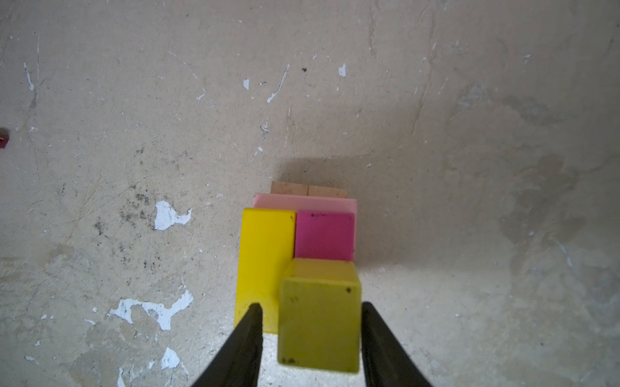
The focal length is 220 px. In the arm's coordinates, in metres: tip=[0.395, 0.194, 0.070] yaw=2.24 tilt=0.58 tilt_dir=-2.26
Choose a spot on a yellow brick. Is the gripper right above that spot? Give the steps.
Yellow brick: pixel (321, 286)
Spot straight below the gripper: (306, 316)
Gap right in the picture: about 0.007 m
Gap up in the picture: about 0.017 m
Picture right, in the arm's axes = (cos(yaw), sin(yaw)) = (cos(2.24), sin(2.24)) = (-0.620, 0.784)
Picture up, in the arm's axes = (-sin(yaw), cos(yaw)) = (-0.784, -0.620)
Move = gap right * picture right + gap up * picture up = 0.007 * (-0.620, 0.784) + 0.017 * (-0.784, -0.620) = (-0.018, -0.005) m
Target = tip + move = (0.395, 0.194) + (-0.018, -0.005) = (0.377, 0.189) m
Length of the move = sqrt((-0.018)^2 + (-0.005)^2) = 0.019 m
Lined up (within 0.02 m)? 0.019 < 0.02, so yes
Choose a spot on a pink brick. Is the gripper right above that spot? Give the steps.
Pink brick: pixel (324, 230)
Spot straight below the gripper: (306, 316)
Gap right in the picture: about 0.007 m
Gap up in the picture: about 0.034 m
Picture right, in the arm's axes = (cos(yaw), sin(yaw)) = (cos(2.24), sin(2.24)) = (-0.620, 0.784)
Picture up, in the arm's axes = (-sin(yaw), cos(yaw)) = (-0.784, -0.620)
Move = gap right * picture right + gap up * picture up = 0.007 * (-0.620, 0.784) + 0.034 * (-0.784, -0.620) = (-0.031, -0.016) m
Target = tip + move = (0.395, 0.194) + (-0.031, -0.016) = (0.364, 0.178) m
Length of the move = sqrt((-0.031)^2 + (-0.016)^2) = 0.035 m
Lined up (within 0.02 m)? 0.035 >= 0.02, so no
